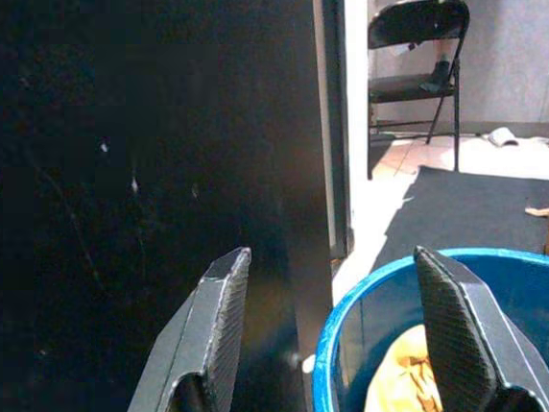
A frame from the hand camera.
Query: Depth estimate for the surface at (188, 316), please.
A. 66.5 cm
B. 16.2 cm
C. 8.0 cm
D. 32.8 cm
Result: C
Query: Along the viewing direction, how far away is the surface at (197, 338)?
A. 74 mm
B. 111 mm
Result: A
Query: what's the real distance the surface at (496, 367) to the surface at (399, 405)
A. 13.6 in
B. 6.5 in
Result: A
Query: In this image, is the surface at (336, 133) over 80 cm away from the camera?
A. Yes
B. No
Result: A
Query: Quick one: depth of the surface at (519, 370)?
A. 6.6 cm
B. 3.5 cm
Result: A
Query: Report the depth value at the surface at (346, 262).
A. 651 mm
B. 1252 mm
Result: B
